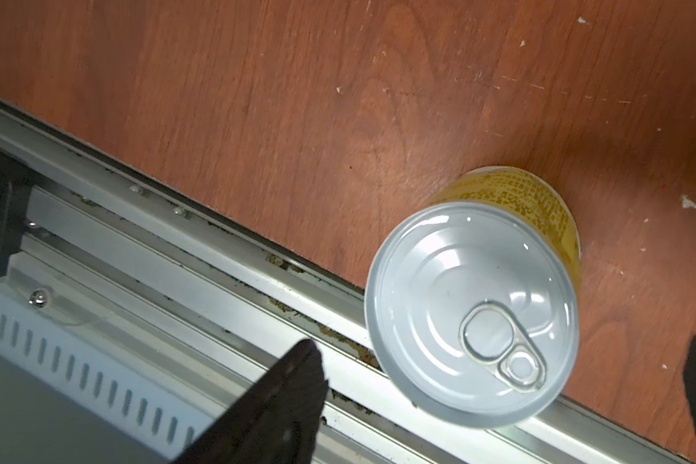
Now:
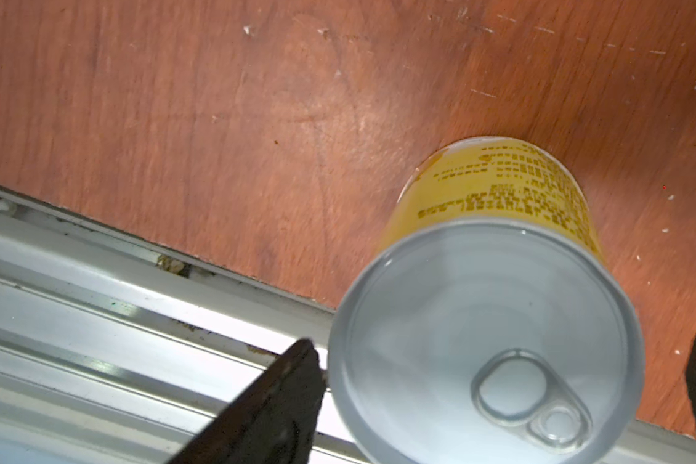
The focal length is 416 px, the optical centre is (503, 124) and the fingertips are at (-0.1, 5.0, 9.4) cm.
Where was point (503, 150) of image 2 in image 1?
[502, 172]
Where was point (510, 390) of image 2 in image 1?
[486, 335]
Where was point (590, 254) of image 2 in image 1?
[539, 235]
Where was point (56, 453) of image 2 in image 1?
[185, 399]
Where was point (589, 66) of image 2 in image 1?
[572, 112]
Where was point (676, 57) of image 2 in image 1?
[640, 106]
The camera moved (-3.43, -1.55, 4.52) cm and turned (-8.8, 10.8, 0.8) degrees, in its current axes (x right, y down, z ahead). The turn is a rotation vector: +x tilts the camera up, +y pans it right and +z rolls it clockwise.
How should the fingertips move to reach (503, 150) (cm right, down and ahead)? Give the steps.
Same point in image 1: (502, 172)
Lens distortion: small
With the camera's turn undone = (502, 172) rotated by (8.8, -10.8, -0.8) degrees = (423, 109)
Parallax in x = 423 - 503 = -80 px
Pixels from centre = 423 - 503 = -80 px
Depth = (focal length × move right - pixels from centre × move ahead) / parallax = (416 × (-3.43) - (-80) × 4.52) / (-80) = (-1426.88 - (-361.6)) / (-80) = -1065.28 / (-80) = 13.3 cm
Right of the camera = (x - centre x) × depth / focal length = (503 - 503) × 13.3 / 416 = 0.0 cm
Down from the camera = (y - centre y) × depth / focal length = (150 - 124) × 13.3 / 416 = 0.8 cm
From the fingertips = (right, down, depth) - fingertips = (0.0, 0.8, 13.3) - (-0.1, 5.0, 9.4) = (0.1, -4.2, 3.9) cm
Is that point where the fingertips would close? no
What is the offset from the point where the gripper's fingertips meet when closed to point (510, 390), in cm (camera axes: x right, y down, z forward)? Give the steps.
Same point in image 1: (486, 335)
Lens distortion: small
With the camera's turn undone = (486, 335) rotated by (8.8, -10.8, -0.8) degrees = (412, 265)
Parallax in y = 265 - 390 = -125 px
Pixels from centre = 265 - 124 = 141 px
Depth = (focal length × move down - pixels from centre × move ahead) / parallax = (416 × (-1.55) - 141 × 4.52) / (-125) = (-644.8 - 637.32) / (-125) = -1282.12 / (-125) = 10.3 cm
Right of the camera ≈ 0.2 cm
Down from the camera ≈ 6.2 cm
From the fingertips = (right, down, depth) - fingertips = (0.2, 6.2, 10.3) - (-0.1, 5.0, 9.4) = (0.3, 1.2, 0.9) cm
Is that point where the fingertips would close? maybe
